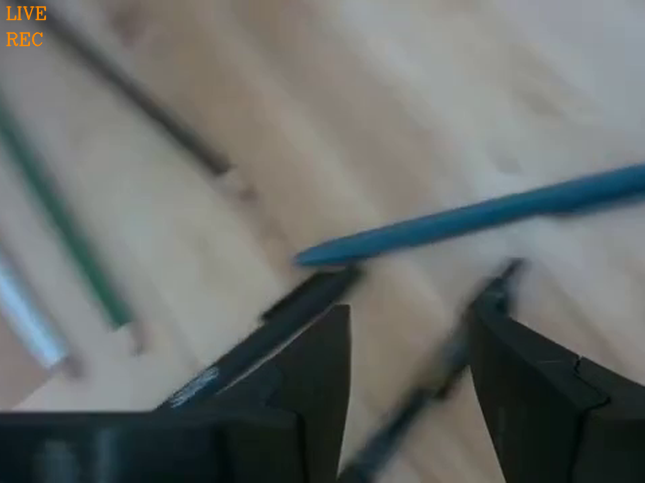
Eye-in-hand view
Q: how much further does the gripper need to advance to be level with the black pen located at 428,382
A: About 2.9cm along the axis.
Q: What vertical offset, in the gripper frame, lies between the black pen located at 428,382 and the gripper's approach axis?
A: 4.3cm down.
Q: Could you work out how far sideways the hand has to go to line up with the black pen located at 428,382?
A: Best guess: 1.0cm right.
